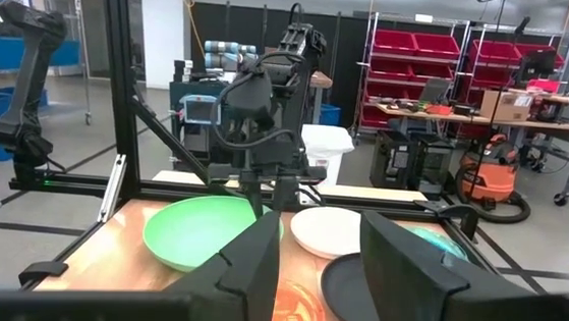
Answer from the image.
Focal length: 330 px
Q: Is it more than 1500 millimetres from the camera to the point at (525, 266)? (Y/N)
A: Y
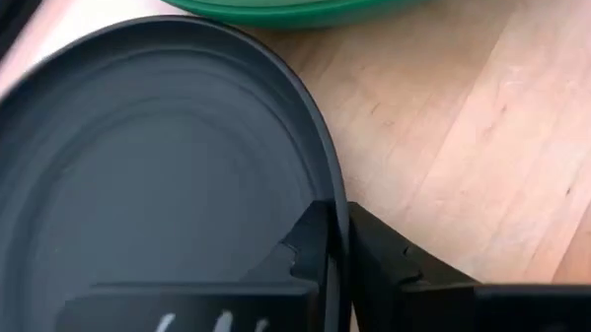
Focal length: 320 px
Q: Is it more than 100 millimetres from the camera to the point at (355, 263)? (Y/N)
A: N
